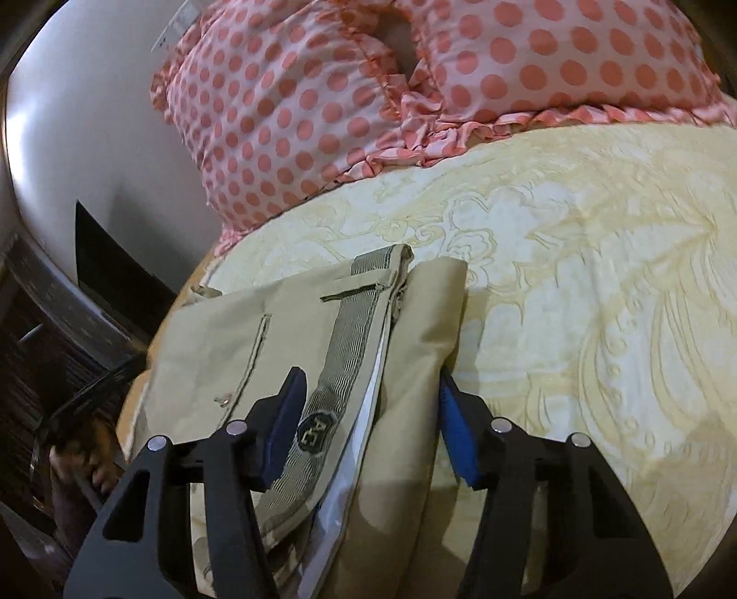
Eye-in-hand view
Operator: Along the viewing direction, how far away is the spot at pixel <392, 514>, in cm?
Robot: Close to 7.7 cm.
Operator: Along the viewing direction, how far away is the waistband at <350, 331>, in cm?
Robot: Close to 13.8 cm.
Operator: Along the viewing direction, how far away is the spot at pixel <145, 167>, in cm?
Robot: Close to 56.4 cm.
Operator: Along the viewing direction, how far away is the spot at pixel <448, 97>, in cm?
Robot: Close to 25.2 cm.
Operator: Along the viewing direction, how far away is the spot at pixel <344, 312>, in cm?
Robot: Close to 15.1 cm.
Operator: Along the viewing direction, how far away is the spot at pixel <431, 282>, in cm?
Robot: Close to 12.5 cm.
